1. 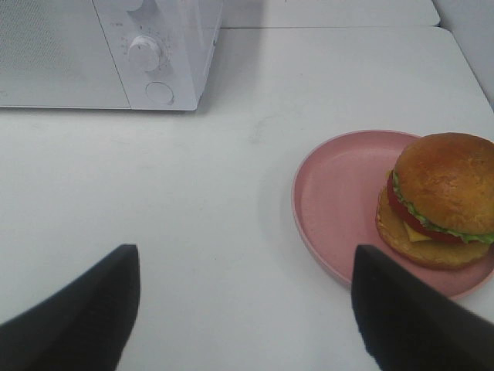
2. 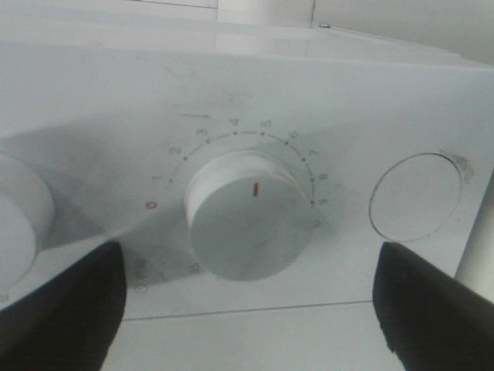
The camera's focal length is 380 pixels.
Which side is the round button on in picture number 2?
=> Right
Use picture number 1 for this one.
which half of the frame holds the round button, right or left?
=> Left
